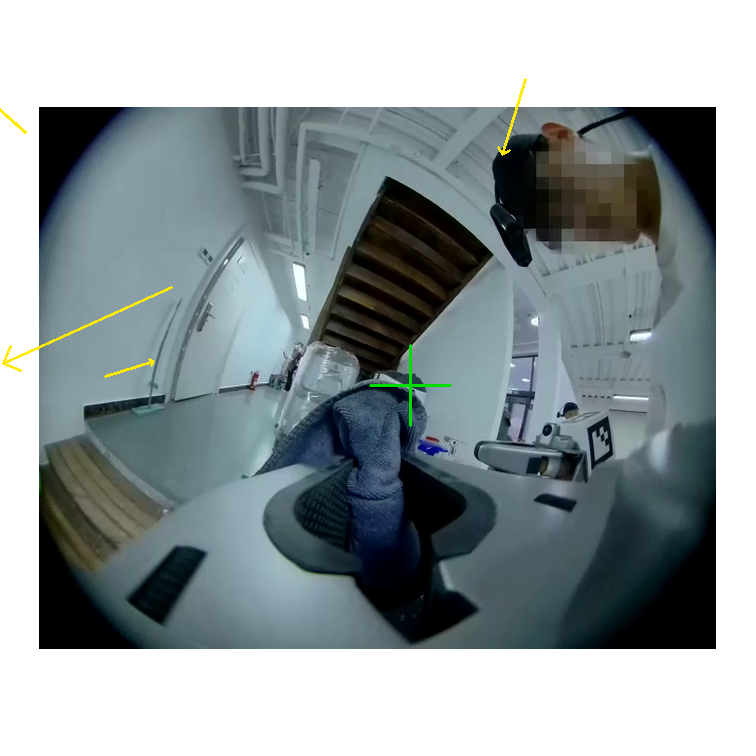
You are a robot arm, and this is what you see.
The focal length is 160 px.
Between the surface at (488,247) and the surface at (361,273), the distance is four feet.
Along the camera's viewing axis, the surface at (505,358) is three feet out.
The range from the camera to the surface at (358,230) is four feet.
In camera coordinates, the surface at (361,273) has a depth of five feet.
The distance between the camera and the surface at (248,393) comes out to nine feet.
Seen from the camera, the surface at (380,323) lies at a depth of seven feet.
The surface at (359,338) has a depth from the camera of seven feet.
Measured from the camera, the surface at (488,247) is three feet away.
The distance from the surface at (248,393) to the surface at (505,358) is thirteen feet.
